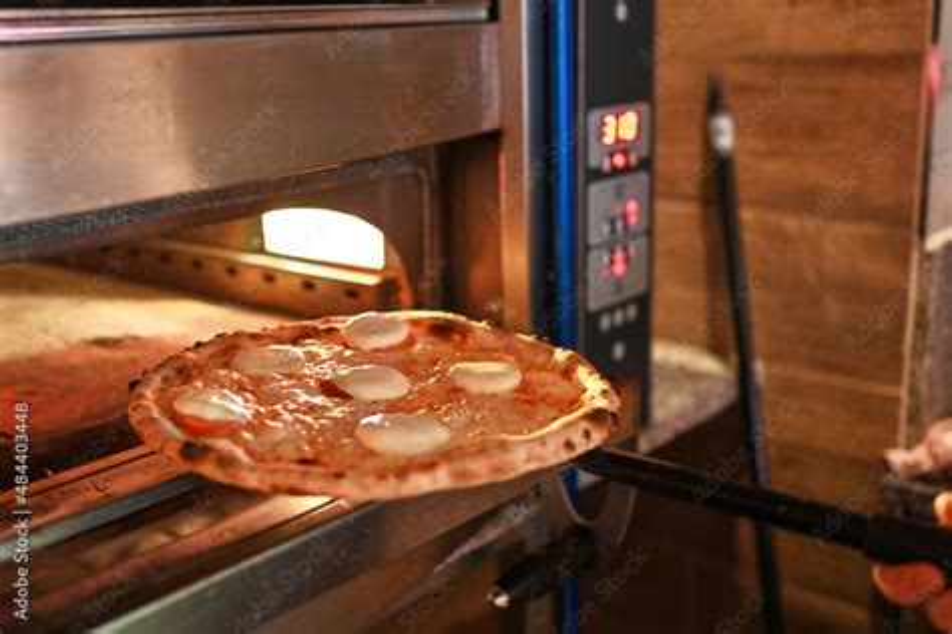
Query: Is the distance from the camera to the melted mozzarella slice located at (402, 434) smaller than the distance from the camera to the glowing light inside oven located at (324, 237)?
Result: yes
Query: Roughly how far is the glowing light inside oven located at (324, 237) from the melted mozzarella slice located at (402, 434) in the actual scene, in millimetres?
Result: approximately 328 millimetres
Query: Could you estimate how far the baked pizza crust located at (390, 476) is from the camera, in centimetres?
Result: approximately 103.6 centimetres
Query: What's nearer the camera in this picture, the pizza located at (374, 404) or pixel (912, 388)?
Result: the pizza located at (374, 404)
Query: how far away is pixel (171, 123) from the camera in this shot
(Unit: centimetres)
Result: approximately 111.7 centimetres
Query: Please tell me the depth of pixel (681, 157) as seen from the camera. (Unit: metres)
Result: approximately 1.907 metres
